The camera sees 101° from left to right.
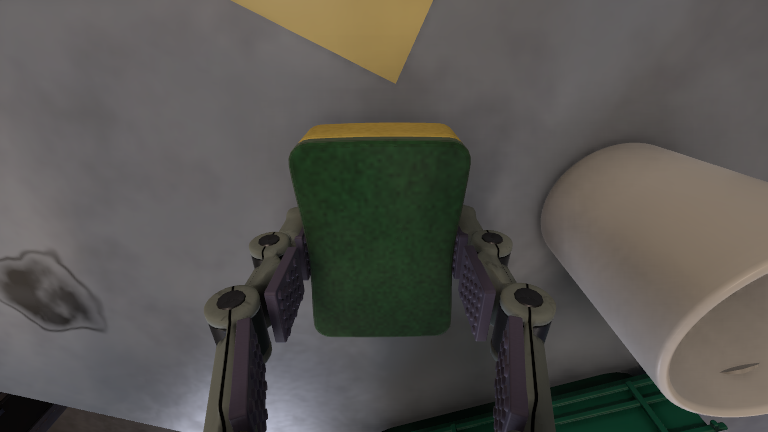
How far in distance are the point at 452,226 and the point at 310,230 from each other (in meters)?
0.055

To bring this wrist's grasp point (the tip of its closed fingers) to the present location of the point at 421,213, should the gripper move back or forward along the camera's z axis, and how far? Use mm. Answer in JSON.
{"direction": "back", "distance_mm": 19}

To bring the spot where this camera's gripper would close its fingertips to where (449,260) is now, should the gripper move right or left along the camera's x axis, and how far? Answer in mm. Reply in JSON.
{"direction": "right", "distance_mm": 28}

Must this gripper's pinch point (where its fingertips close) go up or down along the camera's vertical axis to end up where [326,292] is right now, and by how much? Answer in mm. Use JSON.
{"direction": "down", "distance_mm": 21}

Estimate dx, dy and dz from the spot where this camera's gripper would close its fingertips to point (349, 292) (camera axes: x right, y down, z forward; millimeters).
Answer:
(-14, 21, -1)

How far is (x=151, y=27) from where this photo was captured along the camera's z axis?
0.139m

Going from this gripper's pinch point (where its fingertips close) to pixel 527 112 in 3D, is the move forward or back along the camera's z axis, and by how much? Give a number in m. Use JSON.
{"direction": "forward", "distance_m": 0.018}

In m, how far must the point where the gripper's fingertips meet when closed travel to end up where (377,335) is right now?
0.047

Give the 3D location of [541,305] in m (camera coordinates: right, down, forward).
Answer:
(0.044, 0.025, 0.089)

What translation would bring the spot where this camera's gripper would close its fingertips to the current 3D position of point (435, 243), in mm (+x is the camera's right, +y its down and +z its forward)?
(22, -1, -13)

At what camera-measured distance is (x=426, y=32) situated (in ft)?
0.463

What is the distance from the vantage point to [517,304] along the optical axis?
0.089 m

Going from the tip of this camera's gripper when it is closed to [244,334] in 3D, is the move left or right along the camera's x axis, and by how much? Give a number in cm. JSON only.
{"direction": "left", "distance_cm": 3.5}

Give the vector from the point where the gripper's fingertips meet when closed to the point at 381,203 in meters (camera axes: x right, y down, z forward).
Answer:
(0.000, -0.017, -0.021)

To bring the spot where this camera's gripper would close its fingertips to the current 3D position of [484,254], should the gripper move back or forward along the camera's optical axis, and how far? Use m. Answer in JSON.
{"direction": "back", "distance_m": 0.028}

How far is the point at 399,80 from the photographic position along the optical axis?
150mm

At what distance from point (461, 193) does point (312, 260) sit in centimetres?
6.5

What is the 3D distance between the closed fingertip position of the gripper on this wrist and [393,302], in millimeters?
27

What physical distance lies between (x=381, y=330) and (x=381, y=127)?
92 mm

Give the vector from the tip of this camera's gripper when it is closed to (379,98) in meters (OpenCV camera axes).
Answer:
(-0.001, -0.069, 0.014)
